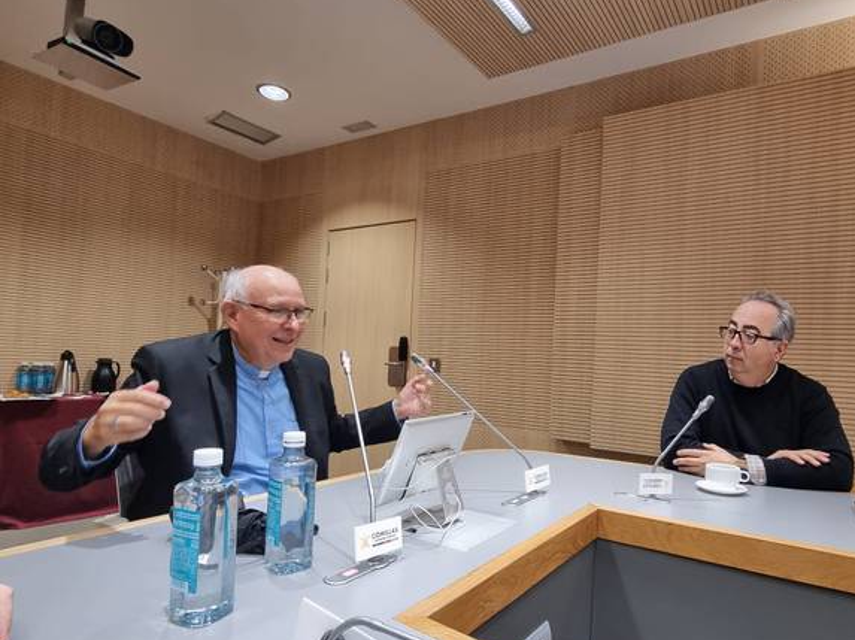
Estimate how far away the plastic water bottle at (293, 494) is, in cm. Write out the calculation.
Edges: (290, 430), (290, 575)
Physical size parallel to the image plane ≈ 25.6 cm
Size in pixels = 575 - 430 = 145 px
Focal length ≈ 530 px
Distance = focal length · physical size / size in pixels = 530 · 25.6 / 145 = 93.6 cm
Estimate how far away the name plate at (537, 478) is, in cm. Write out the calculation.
Edges: (537, 466), (537, 492)
Physical size parallel to the image plane ≈ 7.4 cm
Size in pixels = 492 - 466 = 26 px
Distance = focal length · physical size / size in pixels = 530 · 7.4 / 26 = 150.8 cm
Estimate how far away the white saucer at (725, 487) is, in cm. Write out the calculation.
Edges: (695, 485), (748, 491)
Physical size parallel to the image plane ≈ 15.4 cm
Size in pixels = √((748 - 695)² + (491 - 485)²) = 53 px
Distance = focal length · physical size / size in pixels = 530 · 15.4 / 53 = 154.0 cm
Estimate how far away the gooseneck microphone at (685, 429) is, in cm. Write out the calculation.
Edges: (713, 396), (653, 466)
Physical size parallel to the image plane ≈ 26.3 cm
Size in pixels = √((713 - 653)² + (466 - 396)²) = 92 px
Distance = focal length · physical size / size in pixels = 530 · 26.3 / 92 = 151.5 cm
